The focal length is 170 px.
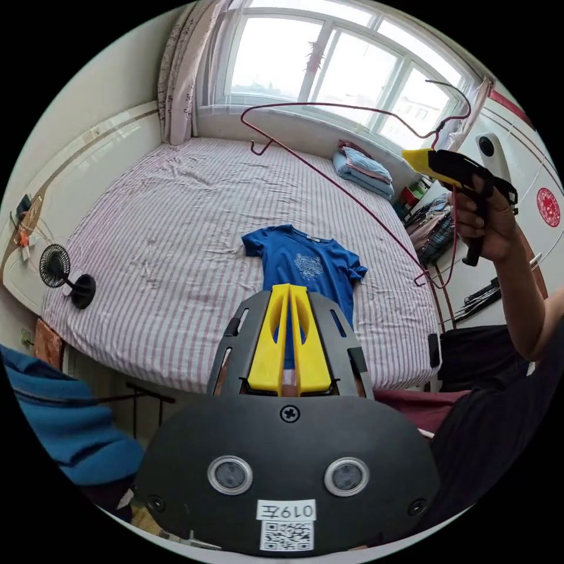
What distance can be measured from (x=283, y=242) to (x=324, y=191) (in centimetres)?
71.1

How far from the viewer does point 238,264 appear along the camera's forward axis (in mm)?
735

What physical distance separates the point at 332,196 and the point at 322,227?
41.8 centimetres

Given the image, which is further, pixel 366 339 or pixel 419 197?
pixel 419 197

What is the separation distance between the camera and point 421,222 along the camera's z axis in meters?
1.432

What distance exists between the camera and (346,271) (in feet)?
2.682

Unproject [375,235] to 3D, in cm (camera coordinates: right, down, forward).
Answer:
(67.1, -36.8, 107.4)

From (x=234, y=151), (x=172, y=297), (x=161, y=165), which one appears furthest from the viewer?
(x=234, y=151)

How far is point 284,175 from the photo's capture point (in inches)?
45.83

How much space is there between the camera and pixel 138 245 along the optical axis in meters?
0.643

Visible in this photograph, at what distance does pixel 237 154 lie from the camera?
3.967ft

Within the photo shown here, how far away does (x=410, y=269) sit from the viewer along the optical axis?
0.993m

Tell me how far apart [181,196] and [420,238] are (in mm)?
2246

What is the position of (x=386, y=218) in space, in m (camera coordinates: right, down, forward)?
(0.906, -0.593, 1.225)

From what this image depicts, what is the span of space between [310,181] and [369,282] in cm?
94.1

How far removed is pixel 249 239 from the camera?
29.57 inches

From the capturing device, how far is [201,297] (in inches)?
24.67

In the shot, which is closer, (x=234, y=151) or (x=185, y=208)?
(x=185, y=208)

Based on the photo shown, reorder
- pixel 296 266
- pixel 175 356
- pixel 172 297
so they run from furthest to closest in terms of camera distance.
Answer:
1. pixel 296 266
2. pixel 172 297
3. pixel 175 356

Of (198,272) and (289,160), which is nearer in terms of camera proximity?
(198,272)

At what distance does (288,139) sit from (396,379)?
235.7cm

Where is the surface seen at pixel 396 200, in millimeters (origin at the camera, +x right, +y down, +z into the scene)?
(1737, -1316, 1999)

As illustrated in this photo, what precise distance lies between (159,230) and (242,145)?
1347 mm
